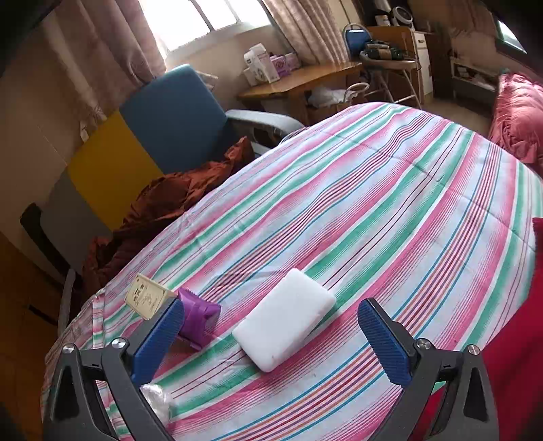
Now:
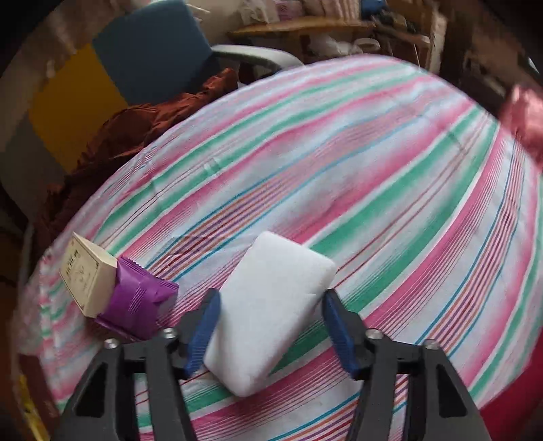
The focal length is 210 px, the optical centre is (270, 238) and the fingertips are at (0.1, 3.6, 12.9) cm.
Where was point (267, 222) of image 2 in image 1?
[278, 261]
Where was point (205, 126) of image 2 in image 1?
[231, 195]
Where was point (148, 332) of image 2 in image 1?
[199, 337]
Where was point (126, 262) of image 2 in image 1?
[184, 291]
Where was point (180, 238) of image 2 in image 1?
[221, 275]
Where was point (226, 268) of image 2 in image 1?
[253, 292]
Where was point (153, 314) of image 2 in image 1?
[204, 325]
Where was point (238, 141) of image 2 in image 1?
[256, 206]
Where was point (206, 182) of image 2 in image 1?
[237, 237]
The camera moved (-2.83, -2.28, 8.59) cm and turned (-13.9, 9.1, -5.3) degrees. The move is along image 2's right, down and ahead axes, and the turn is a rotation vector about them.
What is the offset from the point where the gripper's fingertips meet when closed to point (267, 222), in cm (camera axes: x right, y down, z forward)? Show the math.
Same point in image 1: (278, 261)
Lens distortion: small
Corrected for the turn = (278, 261) rotated by (13.9, -9.1, 5.3) degrees = (245, 209)
Parallax in x = 245 - 267 = -22 px
Pixels from centre = 245 - 270 = -25 px
Depth = (focal length * move right - pixels from centre * move ahead) / parallax = (210 * (-2.83) - (-25) * 8.59) / (-22) = (-594.3 - (-214.75)) / (-22) = -379.55 / (-22) = 17.3 cm
Right of the camera = (x - centre x) * depth / focal length = (267 - 270) * 17.3 / 210 = -0.2 cm
Down from the camera = (y - centre y) * depth / focal length = (222 - 238) * 17.3 / 210 = -1.3 cm
From the fingertips = (right, down, depth) - fingertips = (-0.2, -1.3, 17.3) - (0.1, 3.6, 12.9) = (-0.3, -4.9, 4.4) cm
Between the fingers? no
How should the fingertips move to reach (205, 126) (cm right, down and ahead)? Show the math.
Same point in image 1: (231, 195)
Lens distortion: too large to triangulate
Depth ≈ 24.3 cm
Right of the camera ≈ -8.8 cm
Down from the camera ≈ -15.1 cm
From the fingertips = (right, down, depth) - fingertips = (-8.8, -15.1, 24.3) - (0.1, 3.6, 12.9) = (-8.9, -18.7, 11.4) cm
Between the fingers? no
